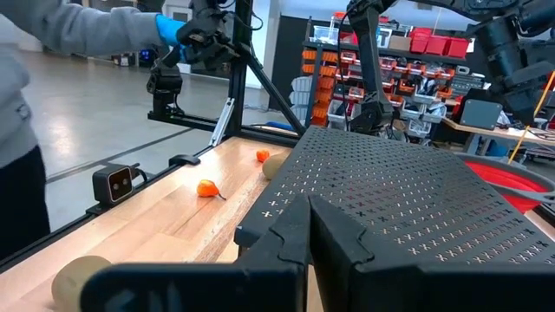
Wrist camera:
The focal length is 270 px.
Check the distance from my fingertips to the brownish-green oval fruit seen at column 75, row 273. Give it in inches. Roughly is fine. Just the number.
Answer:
13
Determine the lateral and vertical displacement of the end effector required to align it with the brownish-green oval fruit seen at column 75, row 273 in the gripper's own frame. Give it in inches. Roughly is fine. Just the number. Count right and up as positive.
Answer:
[-10, -7]
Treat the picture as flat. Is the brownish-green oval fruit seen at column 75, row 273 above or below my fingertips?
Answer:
below
